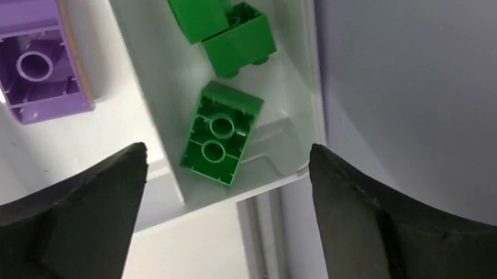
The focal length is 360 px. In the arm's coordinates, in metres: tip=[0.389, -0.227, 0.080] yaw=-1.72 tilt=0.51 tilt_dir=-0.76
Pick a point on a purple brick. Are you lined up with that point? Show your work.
Purple brick: pixel (23, 30)
Going straight down, the gripper lands at: (206, 110)
Offset right in the image ≈ -0.073 m
Offset up in the image ≈ 0.048 m
Image right, in the arm's axes = (cos(yaw), sin(yaw)) = (cos(-1.72), sin(-1.72)) = (-0.149, -0.989)
Image up, in the arm's axes = (-sin(yaw), cos(yaw)) = (0.989, -0.149)
Move = offset right · image right + offset up · image up = -0.073 · (-0.149, -0.989) + 0.048 · (0.989, -0.149) = (0.058, 0.065) m
New position = tip + move = (0.389, -0.227) + (0.058, 0.065) = (0.447, -0.162) m
Length of the move = √(0.058² + 0.065²) = 0.087 m
Lined up (within 0.02 m)? 0.087 ≥ 0.02, so no
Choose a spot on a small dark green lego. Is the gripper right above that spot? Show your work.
Small dark green lego: pixel (226, 112)
Going straight down, the gripper lands at: (206, 110)
Offset right in the image ≈ 0.009 m
Offset up in the image ≈ -0.002 m
Image right, in the arm's axes = (cos(yaw), sin(yaw)) = (cos(-1.72), sin(-1.72)) = (-0.149, -0.989)
Image up, in the arm's axes = (-sin(yaw), cos(yaw)) = (0.989, -0.149)
Move = offset right · image right + offset up · image up = 0.009 · (-0.149, -0.989) + (-0.002) · (0.989, -0.149) = (-0.003, -0.009) m
New position = tip + move = (0.389, -0.227) + (-0.003, -0.009) = (0.386, -0.236) m
Length of the move = √((-0.003)² + (-0.009)²) = 0.009 m
Lined up (within 0.02 m)? 0.009 < 0.02, so yes
